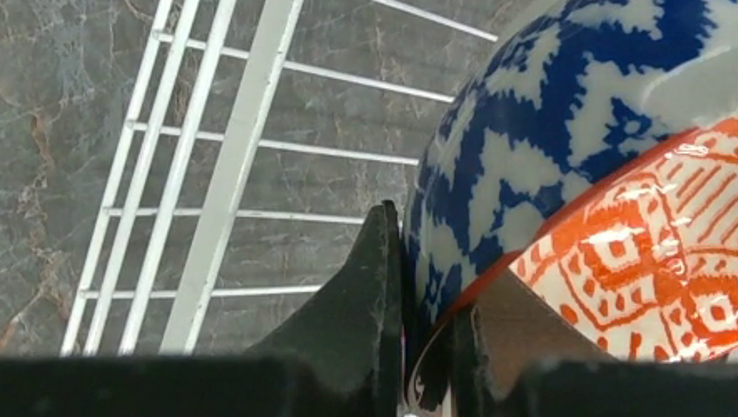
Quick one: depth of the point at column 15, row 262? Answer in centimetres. Around 25.2 cm.
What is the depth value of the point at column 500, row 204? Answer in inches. Maybe 3.5 in.
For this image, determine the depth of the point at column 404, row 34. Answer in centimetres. It's about 30.4 cm away.
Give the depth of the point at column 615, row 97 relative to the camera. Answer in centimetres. Roughly 8.3 cm.
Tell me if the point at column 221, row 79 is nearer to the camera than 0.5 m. yep
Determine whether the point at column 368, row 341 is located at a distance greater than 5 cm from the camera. yep
